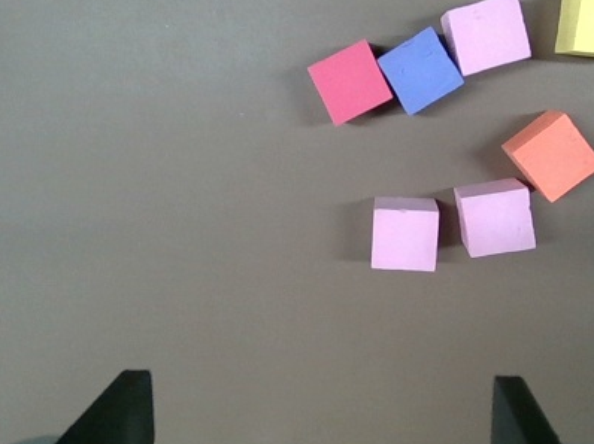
In a NumPy image array indexed as img[row, col] with row 0 at the top, is the row index of the red block near (349, 82) smaller than that of the pink block near (406, 221)?
yes
If this photo were mirrored side-to-side, on which side of centre would the purple block near (493, 209) be: right or left?
left
To retreat from the orange block near (549, 151), should a gripper at the image's centre head right or left in the picture?
left
Of the gripper's left or right sides in the wrist camera view, which one has the orange block near (549, 151)?
right
To protect a centred gripper from the pink block near (406, 221), on which side should a bumper pad go, left or right?
right
Does the purple block near (493, 209) sit sideways between the red block near (349, 82) and the image's left edge?
no
